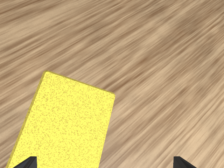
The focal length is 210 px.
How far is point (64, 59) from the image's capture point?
0.22 metres

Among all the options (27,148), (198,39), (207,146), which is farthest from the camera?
(198,39)

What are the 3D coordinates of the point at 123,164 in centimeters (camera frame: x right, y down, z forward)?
(1.2, 8.0, 20.7)

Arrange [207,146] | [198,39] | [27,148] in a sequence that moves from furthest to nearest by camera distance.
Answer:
[198,39]
[207,146]
[27,148]

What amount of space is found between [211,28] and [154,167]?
0.21 m

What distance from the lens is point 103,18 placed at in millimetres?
251

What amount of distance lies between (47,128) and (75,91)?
0.127 feet

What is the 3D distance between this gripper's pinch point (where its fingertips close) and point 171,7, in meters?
0.24

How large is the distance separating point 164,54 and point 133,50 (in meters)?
0.04

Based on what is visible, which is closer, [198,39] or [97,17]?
[97,17]

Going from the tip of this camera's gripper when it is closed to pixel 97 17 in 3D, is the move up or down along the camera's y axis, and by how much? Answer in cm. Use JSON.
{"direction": "up", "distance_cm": 12.6}

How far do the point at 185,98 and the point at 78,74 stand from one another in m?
0.13

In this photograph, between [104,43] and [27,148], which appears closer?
[27,148]

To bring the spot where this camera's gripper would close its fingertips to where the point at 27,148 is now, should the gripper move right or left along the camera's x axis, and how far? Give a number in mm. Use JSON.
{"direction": "left", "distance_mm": 59}

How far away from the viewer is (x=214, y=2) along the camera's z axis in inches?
12.88

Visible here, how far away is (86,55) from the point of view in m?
0.23

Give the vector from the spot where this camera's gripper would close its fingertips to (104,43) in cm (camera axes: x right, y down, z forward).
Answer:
(-0.5, -9.4, 11.3)

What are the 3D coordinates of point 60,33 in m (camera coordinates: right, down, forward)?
(-0.055, -0.055, 0.227)

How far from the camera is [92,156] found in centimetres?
17.2

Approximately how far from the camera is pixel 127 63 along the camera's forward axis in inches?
9.57

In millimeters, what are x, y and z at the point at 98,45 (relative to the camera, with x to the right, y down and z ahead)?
(-16, -44, 238)

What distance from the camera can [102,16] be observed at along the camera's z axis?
252 mm

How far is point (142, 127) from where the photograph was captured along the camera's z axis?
0.23m

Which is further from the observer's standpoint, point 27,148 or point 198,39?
point 198,39

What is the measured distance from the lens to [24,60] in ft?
0.68

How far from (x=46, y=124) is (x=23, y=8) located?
0.13m

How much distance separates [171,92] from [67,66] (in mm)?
124
